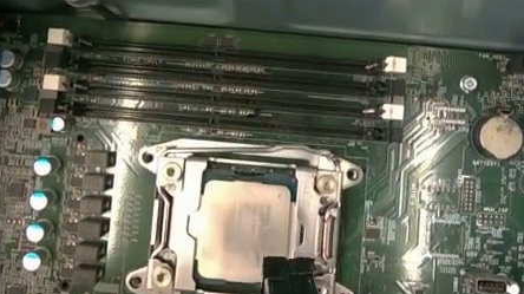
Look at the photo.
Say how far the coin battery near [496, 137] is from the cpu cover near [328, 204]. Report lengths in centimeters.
8.2 cm.
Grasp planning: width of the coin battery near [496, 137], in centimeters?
2.3 cm.
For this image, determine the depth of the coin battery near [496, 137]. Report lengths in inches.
8.3 in.
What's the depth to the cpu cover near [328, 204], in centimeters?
21.0 cm.
